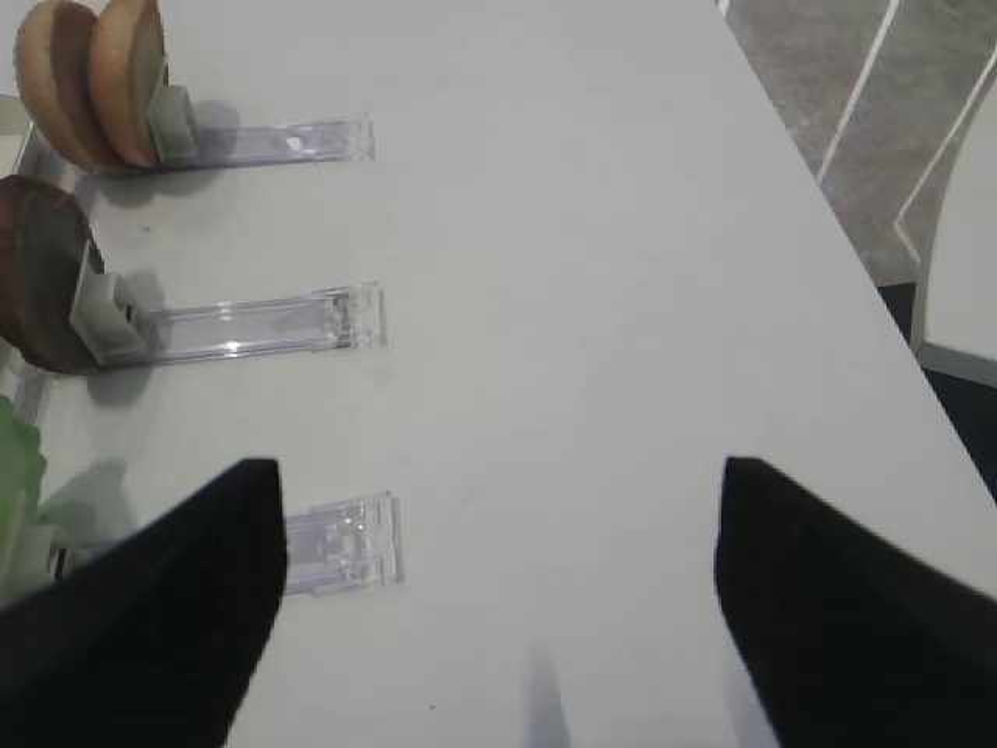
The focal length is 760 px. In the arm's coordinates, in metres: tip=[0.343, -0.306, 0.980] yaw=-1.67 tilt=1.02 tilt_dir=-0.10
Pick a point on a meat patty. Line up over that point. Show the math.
Meat patty: at (41, 290)
Spot straight below the gripper: (499, 735)
Error right in the picture: about -0.172 m
Error up in the picture: about 0.139 m
Picture right, in the arm's axes = (cos(yaw), sin(yaw)) = (cos(-1.67), sin(-1.67)) = (-0.099, -0.995)
Picture up, in the arm's axes = (-sin(yaw), cos(yaw)) = (0.995, -0.099)
Move = error right * picture right + error up * picture up = -0.172 * (-0.099, -0.995) + 0.139 * (0.995, -0.099) = (0.155, 0.157) m
Target = tip + move = (0.343, -0.306) + (0.155, 0.157) = (0.498, -0.149) m
Distance to move = sqrt(0.155^2 + 0.157^2) = 0.221 m
Lined up before the move (within 0.02 m)? 0.221 >= 0.02, so no
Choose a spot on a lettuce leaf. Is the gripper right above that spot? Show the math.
Lettuce leaf: at (14, 468)
Spot straight below the gripper: (499, 735)
Error right in the picture: about -0.161 m
Error up in the picture: about 0.068 m
Picture right, in the arm's axes = (cos(yaw), sin(yaw)) = (cos(-1.67), sin(-1.67)) = (-0.099, -0.995)
Picture up, in the arm's axes = (-sin(yaw), cos(yaw)) = (0.995, -0.099)
Move = error right * picture right + error up * picture up = -0.161 * (-0.099, -0.995) + 0.068 * (0.995, -0.099) = (0.084, 0.153) m
Target = tip + move = (0.343, -0.306) + (0.084, 0.153) = (0.427, -0.153) m
Distance to move = sqrt(0.084^2 + 0.153^2) = 0.175 m
Lined up (within 0.02 m)? 0.175 >= 0.02, so no
